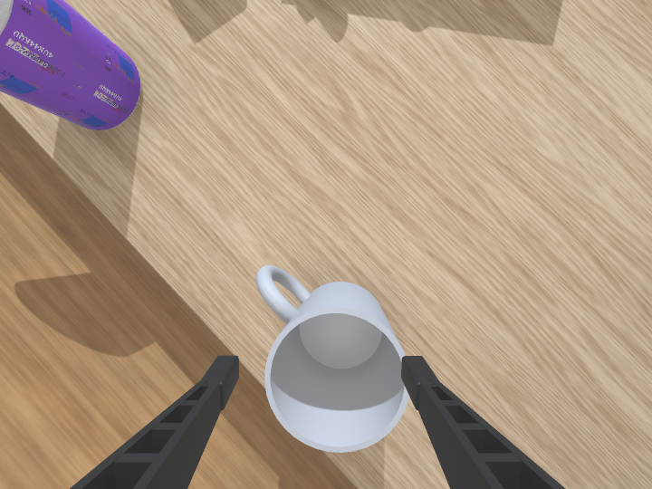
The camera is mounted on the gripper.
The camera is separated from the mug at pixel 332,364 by 25.6 centimetres.
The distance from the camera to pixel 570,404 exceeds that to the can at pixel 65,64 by 4.8 centimetres.
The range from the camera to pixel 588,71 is 24.4 centimetres.
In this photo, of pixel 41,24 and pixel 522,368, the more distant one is pixel 522,368.
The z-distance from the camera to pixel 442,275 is 25.3 centimetres.
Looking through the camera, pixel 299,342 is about 24.7 centimetres away.
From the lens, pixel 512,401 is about 25.0 centimetres away.
